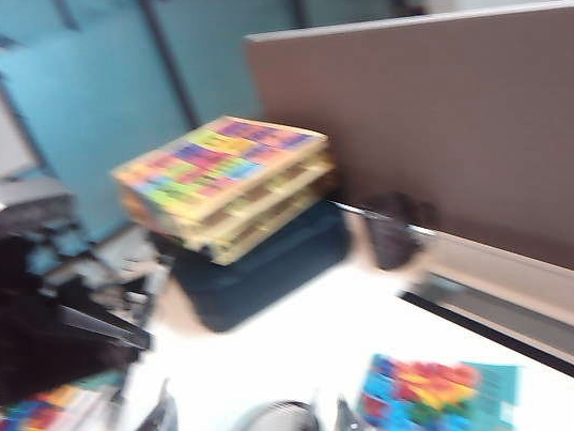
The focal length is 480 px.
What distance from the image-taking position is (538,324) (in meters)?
0.575

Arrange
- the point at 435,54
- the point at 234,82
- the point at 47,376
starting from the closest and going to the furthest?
the point at 47,376 → the point at 435,54 → the point at 234,82

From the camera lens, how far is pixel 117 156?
2.958 m

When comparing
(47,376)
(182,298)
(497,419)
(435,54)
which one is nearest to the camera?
(47,376)

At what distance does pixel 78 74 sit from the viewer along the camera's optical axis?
2.744 metres

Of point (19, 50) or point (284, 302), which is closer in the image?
point (284, 302)

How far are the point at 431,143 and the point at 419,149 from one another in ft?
0.078

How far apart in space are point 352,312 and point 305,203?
0.688ft

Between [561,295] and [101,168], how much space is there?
2.756m

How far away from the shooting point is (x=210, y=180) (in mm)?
765

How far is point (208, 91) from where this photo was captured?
3.281 meters

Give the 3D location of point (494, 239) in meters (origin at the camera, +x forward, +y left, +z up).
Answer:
(0.661, -0.284, -0.032)

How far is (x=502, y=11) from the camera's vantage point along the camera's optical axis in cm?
49.4

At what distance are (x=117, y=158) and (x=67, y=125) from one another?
1.073 feet

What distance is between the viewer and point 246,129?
3.020 ft

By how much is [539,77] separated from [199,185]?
48.2cm

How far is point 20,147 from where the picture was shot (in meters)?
2.221

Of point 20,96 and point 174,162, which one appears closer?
point 174,162

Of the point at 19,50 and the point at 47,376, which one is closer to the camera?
the point at 47,376

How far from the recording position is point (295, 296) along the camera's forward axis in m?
0.763

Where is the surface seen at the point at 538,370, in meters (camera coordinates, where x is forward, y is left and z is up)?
(0.522, -0.272, -0.168)

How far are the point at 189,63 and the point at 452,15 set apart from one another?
2832 mm

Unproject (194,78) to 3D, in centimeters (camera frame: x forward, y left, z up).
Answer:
(319.5, 60.5, 89.2)
